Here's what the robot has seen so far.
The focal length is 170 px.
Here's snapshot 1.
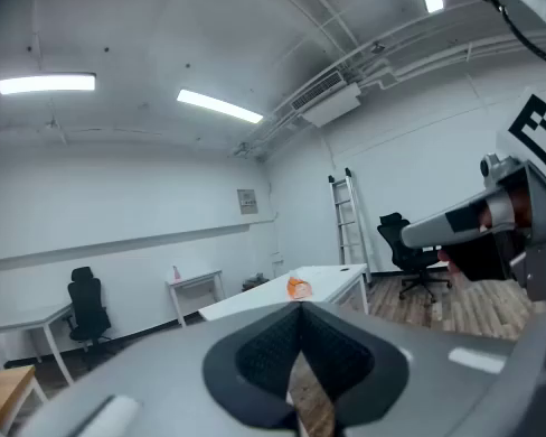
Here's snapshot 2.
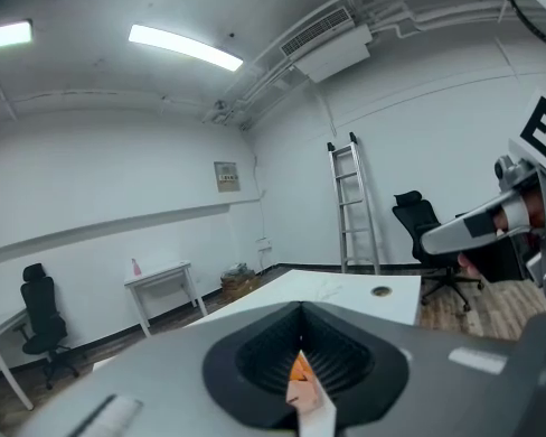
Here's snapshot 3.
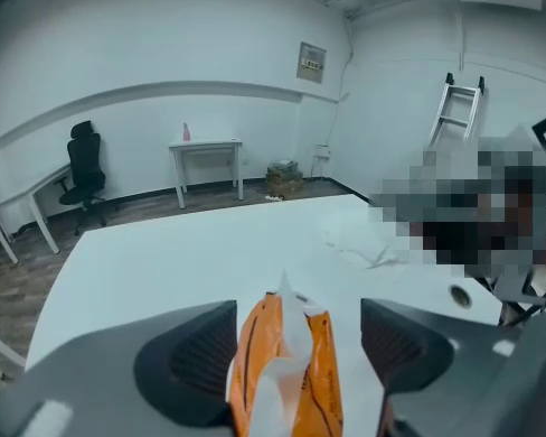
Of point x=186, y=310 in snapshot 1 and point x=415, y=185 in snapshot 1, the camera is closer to point x=415, y=185 in snapshot 1.
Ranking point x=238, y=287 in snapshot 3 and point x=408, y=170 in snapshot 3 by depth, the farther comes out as point x=408, y=170 in snapshot 3.
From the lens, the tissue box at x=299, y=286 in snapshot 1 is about 0.7 m away.
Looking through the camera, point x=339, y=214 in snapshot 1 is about 2.4 m away.
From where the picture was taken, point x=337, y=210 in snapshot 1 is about 2.4 m away.
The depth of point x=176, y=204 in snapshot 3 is 1.8 m.
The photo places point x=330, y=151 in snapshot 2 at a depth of 1.9 m.
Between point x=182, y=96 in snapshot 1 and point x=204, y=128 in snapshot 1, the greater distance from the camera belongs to point x=204, y=128 in snapshot 1.
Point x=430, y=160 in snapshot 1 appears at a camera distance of 1.5 m.
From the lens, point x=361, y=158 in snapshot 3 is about 2.0 m away.
